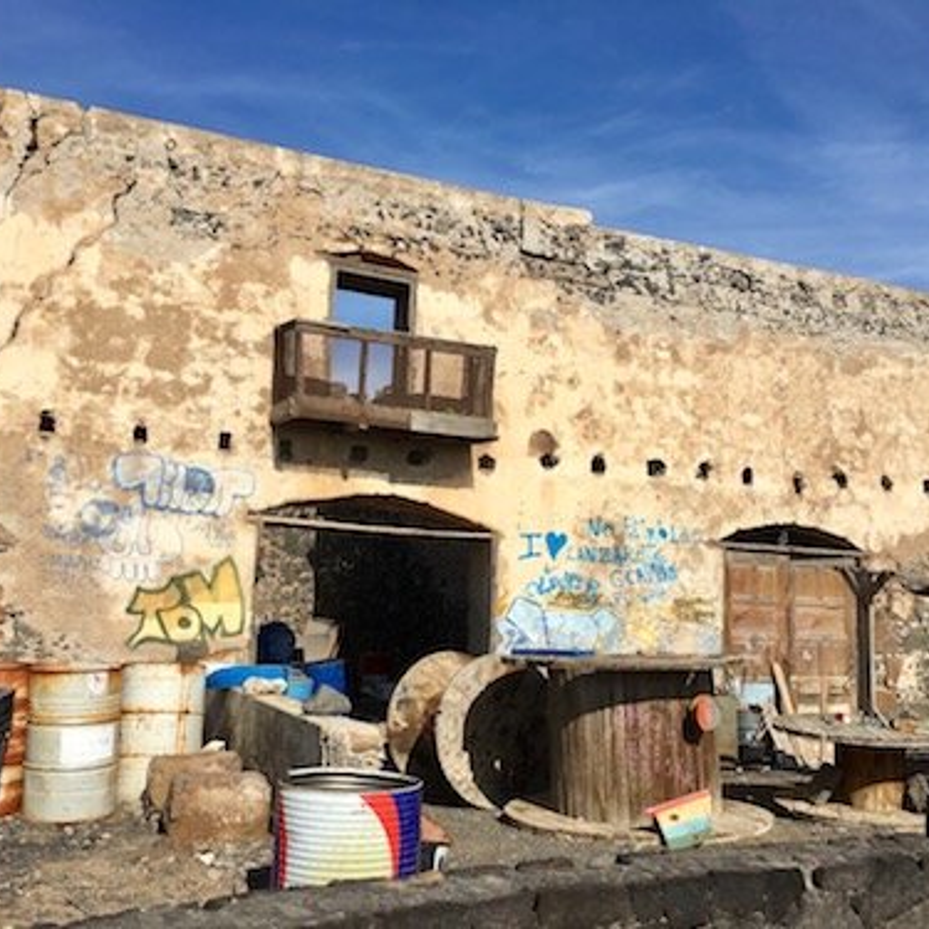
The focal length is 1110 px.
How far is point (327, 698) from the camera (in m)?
9.39
